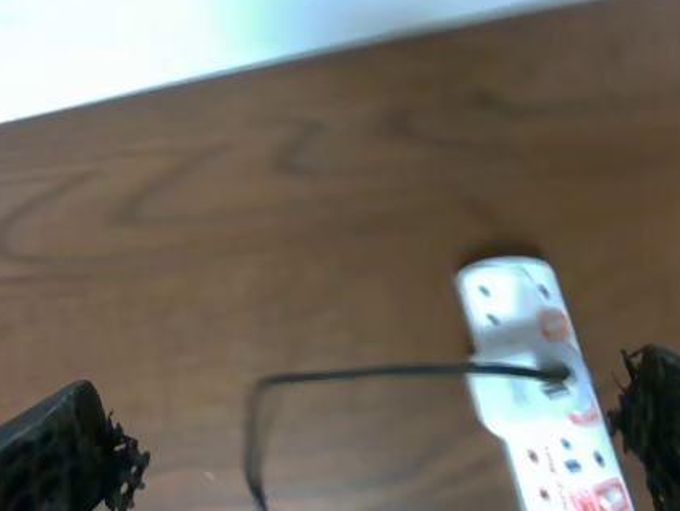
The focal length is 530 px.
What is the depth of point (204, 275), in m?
0.401
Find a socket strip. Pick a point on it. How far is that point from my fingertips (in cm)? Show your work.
Where the fingertips would meet: pixel (349, 410), depth ≈ 9.5 cm
Socket strip: pixel (543, 416), depth ≈ 31.3 cm
Ahead = object depth − fingertip depth = 31.3 − 9.5 = 21.8 cm
Right of the fingertips ≈ 11.6 cm
Down from the fingertips ≈ 8.5 cm
Straight-line distance = √(ahead² + right² + down²) = √(21.8² + 11.6² + 8.5²) = 26.1 cm
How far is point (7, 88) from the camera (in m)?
0.407
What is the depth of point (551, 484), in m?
0.325
